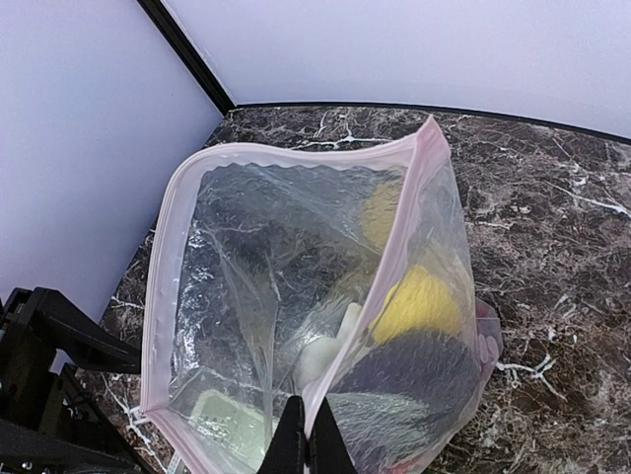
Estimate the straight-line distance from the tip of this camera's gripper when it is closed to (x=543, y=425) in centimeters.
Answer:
32.6

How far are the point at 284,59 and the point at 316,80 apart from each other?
7.8 cm

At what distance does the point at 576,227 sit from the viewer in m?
0.335

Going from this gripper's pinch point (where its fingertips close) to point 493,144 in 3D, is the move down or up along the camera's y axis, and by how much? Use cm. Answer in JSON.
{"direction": "up", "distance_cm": 19.2}

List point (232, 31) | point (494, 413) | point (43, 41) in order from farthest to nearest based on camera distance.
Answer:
point (232, 31)
point (43, 41)
point (494, 413)

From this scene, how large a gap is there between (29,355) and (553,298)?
0.475 metres

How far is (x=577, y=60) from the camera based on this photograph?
32.7cm

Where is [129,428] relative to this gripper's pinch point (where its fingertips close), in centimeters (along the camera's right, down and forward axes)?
(-28.4, 25.4, 34.0)

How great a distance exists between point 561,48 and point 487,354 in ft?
1.392

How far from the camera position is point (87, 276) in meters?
0.596

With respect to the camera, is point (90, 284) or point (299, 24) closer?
point (299, 24)

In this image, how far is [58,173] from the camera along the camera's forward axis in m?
0.510

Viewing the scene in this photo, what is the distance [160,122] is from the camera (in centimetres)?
67.2

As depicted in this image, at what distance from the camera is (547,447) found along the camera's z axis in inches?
9.40

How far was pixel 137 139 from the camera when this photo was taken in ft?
2.089

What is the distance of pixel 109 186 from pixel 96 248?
131 millimetres

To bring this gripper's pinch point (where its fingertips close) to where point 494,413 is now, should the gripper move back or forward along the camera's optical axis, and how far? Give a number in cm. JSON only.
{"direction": "forward", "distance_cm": 18.9}

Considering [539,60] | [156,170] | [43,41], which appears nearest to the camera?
[539,60]

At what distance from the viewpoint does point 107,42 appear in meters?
0.522

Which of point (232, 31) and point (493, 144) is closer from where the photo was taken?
point (493, 144)

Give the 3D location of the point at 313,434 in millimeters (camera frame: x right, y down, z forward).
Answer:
(2, 47, 71)

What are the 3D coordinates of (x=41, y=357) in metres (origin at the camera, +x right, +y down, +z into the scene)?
(-0.163, 0.074, 0.155)

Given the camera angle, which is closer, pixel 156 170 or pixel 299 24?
pixel 299 24

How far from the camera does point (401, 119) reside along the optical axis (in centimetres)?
53.5

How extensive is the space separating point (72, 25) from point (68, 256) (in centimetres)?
45.4

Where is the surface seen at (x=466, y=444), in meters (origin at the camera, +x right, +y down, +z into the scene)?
(0.167, 0.214, 0.278)

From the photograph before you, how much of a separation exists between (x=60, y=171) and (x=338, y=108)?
0.548m
